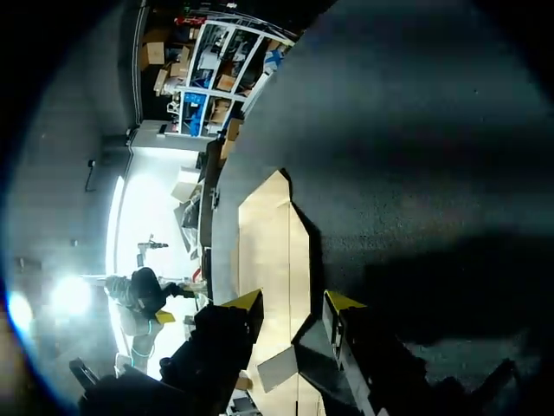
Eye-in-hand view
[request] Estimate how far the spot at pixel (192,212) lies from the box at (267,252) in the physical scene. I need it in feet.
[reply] 9.9 feet
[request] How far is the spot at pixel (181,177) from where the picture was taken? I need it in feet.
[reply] 9.3 feet
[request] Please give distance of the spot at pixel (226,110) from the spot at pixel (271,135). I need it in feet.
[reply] 9.7 feet
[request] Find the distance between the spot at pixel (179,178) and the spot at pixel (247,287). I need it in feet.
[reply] 11.0 feet
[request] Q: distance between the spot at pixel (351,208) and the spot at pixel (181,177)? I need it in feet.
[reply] 11.4 feet
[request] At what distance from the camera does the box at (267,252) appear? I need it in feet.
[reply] 0.7 feet
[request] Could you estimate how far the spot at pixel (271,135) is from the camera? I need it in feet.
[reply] 0.8 feet
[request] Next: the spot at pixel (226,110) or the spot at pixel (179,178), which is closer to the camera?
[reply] The spot at pixel (226,110)
